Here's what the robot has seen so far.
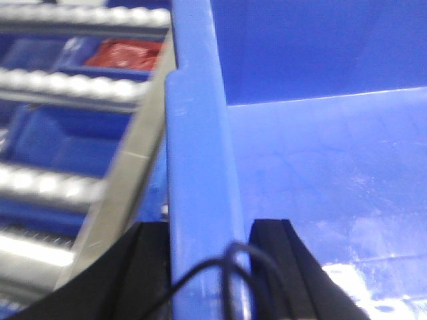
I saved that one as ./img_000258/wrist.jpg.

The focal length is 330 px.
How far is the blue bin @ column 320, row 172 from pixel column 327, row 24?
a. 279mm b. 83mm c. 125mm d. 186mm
c.
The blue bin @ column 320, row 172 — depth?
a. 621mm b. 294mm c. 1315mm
b.
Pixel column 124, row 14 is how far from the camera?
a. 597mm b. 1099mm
a.
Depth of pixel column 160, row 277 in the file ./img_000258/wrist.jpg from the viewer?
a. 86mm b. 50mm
a.
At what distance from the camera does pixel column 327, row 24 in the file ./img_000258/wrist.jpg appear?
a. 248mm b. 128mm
a.
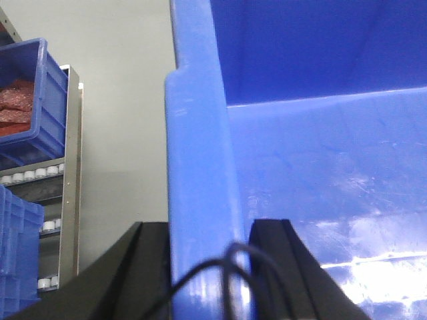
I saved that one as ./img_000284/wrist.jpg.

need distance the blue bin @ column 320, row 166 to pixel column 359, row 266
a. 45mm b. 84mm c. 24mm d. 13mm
b.
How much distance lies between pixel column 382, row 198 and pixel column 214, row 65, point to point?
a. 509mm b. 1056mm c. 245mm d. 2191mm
c.
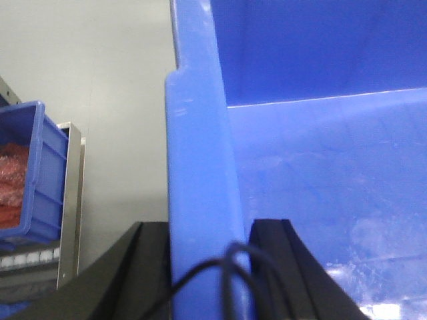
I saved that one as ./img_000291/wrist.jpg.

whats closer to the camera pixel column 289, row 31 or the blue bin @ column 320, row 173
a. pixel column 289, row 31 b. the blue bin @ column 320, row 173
a.
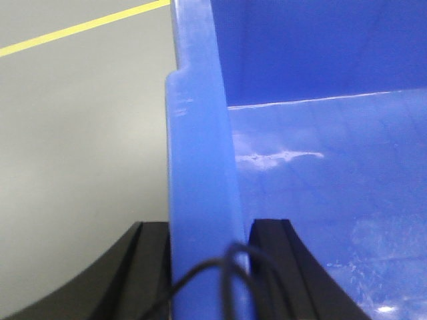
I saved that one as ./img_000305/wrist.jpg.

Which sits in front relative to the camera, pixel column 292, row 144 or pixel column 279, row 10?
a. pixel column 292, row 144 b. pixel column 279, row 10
b.
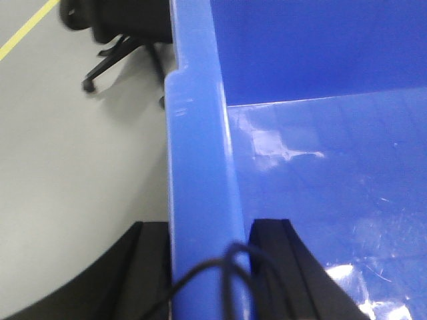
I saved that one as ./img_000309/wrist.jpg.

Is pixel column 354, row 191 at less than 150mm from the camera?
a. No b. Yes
a.
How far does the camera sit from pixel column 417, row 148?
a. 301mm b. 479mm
a.
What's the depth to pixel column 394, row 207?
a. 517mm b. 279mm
b.
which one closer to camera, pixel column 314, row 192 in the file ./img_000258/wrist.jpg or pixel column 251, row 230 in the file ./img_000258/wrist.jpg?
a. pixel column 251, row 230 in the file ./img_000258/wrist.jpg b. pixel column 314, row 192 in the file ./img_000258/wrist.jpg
a.
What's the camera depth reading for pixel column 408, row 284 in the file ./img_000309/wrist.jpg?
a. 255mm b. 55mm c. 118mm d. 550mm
a.
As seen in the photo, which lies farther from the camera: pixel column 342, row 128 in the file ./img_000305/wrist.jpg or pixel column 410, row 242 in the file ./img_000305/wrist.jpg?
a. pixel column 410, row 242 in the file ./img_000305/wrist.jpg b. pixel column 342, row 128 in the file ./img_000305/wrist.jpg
b.
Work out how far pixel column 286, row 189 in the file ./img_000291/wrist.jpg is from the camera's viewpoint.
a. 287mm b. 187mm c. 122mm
a.
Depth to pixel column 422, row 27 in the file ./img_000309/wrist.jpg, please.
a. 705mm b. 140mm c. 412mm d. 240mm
d.
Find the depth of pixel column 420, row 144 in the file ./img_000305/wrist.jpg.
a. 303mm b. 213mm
a.
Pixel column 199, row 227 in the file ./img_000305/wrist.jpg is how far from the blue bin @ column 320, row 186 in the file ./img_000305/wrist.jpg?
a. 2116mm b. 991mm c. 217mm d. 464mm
c.
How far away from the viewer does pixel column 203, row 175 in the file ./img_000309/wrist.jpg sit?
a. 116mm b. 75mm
a.
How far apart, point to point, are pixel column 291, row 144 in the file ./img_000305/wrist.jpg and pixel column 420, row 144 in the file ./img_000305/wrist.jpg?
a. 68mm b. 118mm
b.
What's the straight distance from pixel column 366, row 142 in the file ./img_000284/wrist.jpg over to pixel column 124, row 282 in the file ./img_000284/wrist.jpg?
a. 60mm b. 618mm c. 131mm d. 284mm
d.
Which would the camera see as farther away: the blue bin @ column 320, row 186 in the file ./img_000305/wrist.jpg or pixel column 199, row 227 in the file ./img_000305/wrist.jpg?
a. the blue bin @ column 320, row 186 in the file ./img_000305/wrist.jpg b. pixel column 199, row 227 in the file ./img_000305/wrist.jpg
a.
